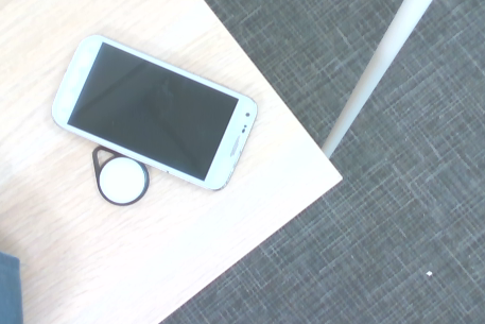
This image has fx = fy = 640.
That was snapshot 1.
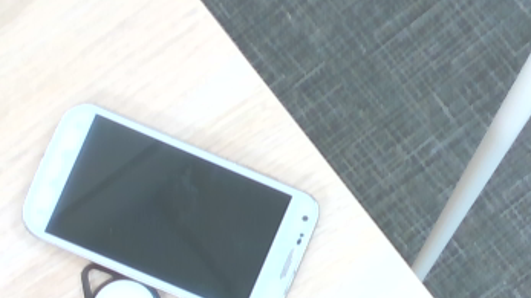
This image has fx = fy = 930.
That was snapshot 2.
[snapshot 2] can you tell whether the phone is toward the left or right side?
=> Left
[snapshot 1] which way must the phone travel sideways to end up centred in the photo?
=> Right
